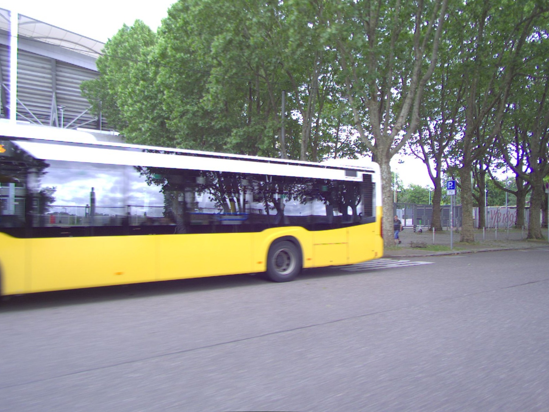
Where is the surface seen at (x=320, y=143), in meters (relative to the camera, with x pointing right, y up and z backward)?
(4.63, 5.97, -34.06)

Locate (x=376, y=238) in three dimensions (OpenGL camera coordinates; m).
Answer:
(2.86, -0.89, -9.63)

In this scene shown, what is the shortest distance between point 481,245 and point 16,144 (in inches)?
741

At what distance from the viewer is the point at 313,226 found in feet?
27.8

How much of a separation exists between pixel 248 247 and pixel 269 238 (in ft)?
1.92

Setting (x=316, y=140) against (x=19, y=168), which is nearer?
(x=19, y=168)

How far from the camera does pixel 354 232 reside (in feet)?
30.3

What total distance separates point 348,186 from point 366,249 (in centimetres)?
174

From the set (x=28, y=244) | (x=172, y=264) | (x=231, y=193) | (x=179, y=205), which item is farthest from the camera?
(x=231, y=193)

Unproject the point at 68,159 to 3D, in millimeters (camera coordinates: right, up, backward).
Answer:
(-3609, 789, -5815)

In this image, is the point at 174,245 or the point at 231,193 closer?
the point at 174,245

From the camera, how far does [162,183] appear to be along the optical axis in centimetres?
891

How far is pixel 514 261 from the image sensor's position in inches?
449

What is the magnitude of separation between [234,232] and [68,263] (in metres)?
3.17

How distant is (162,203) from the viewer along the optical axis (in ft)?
29.3

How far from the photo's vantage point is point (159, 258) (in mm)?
6512

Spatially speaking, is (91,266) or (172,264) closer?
(91,266)

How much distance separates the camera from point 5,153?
5.37m

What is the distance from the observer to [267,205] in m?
8.63

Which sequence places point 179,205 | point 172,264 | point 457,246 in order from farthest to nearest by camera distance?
point 457,246 > point 179,205 > point 172,264

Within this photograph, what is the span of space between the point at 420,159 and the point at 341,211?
22826mm

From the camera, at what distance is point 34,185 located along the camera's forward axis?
5.58 m

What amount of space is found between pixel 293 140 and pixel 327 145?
137 inches
